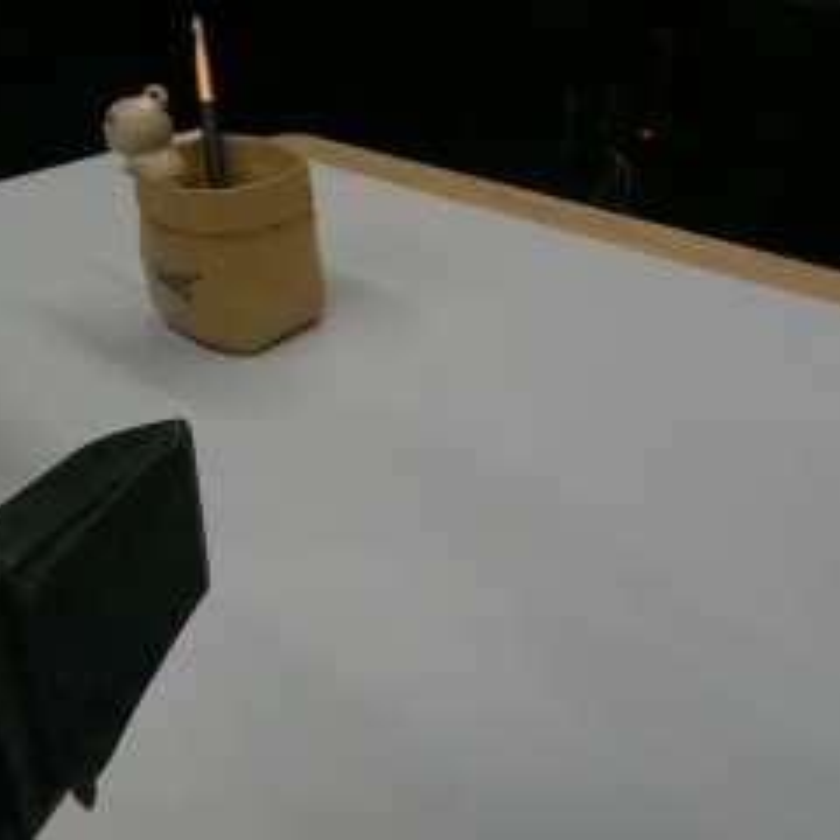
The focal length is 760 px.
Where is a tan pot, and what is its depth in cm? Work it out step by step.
Pixel: (229, 246)
Edge pixels: (141, 250), (315, 238)
Span in the image = √((315 − 141)² + (250 − 238)²) = 174 px
True span ≈ 7.6 cm
Depth = focal length × true span / span in the image = 760 × 7.6 / 174 = 33.2 cm
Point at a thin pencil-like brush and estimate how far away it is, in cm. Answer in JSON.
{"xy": [208, 103], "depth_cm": 34.6}
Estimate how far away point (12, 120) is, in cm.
96.2
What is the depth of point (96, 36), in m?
1.008
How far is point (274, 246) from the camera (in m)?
0.324
